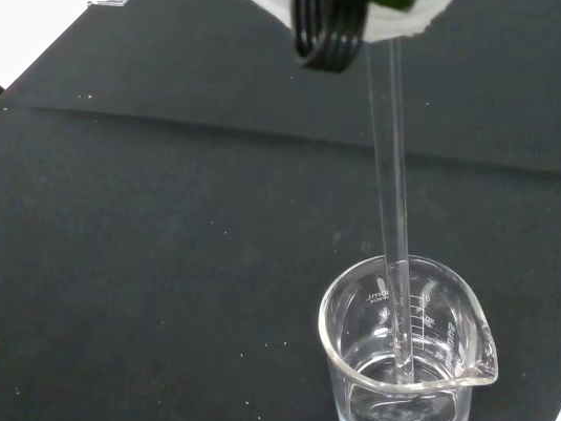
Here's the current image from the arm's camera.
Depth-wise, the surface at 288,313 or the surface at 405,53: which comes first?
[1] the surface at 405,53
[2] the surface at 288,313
2
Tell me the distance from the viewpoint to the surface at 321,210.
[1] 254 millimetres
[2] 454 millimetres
2
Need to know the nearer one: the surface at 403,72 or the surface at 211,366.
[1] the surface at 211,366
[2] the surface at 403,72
1
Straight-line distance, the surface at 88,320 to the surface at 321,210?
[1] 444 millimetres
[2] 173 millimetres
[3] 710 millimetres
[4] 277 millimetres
2
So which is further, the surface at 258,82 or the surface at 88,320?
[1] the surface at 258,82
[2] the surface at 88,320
1
